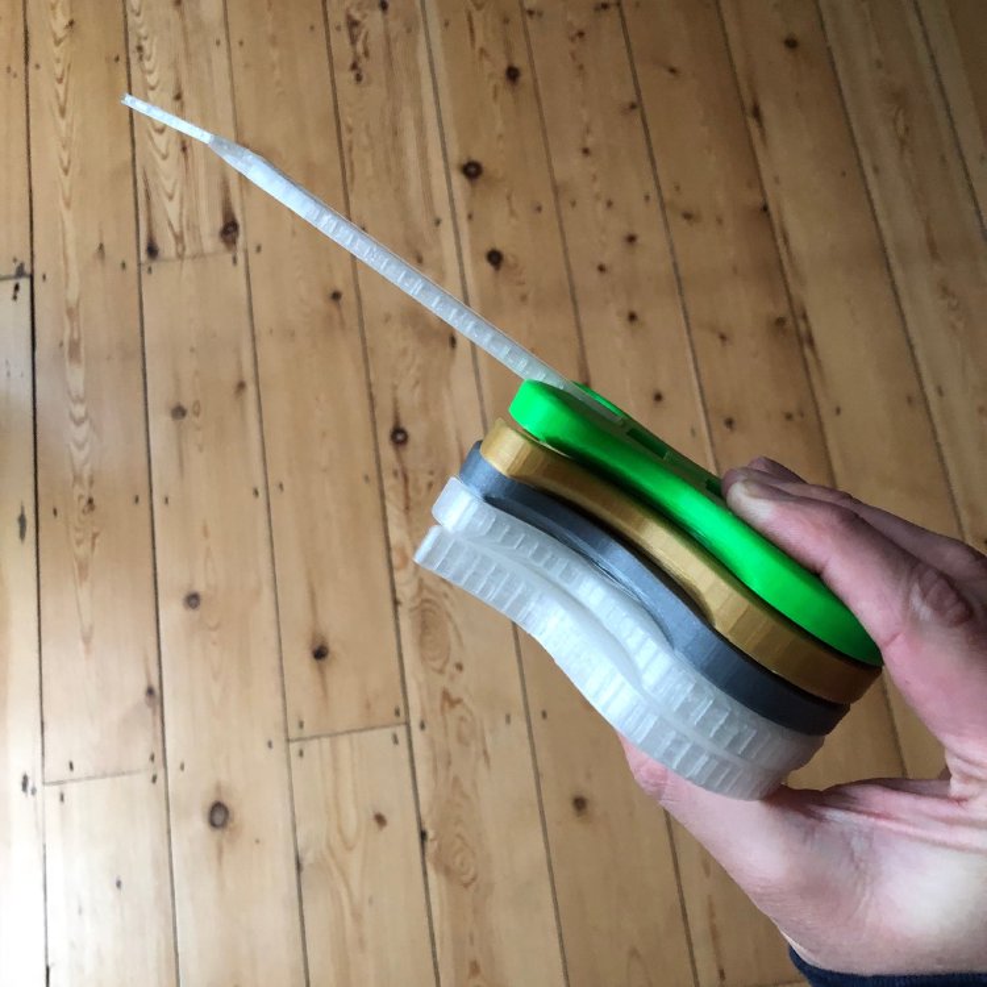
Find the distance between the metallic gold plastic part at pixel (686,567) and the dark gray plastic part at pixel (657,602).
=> That's roughly 0.009 m.
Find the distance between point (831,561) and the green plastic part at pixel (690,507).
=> That's roughly 0.031 m.
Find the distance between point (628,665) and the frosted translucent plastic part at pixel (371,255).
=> That's roughly 0.112 m.
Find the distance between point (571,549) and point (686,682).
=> That's roughly 0.039 m.
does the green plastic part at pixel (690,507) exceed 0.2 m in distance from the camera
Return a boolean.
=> True
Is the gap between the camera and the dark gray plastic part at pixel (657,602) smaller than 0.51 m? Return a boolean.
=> True
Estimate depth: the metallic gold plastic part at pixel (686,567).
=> Looks like 0.309 m.
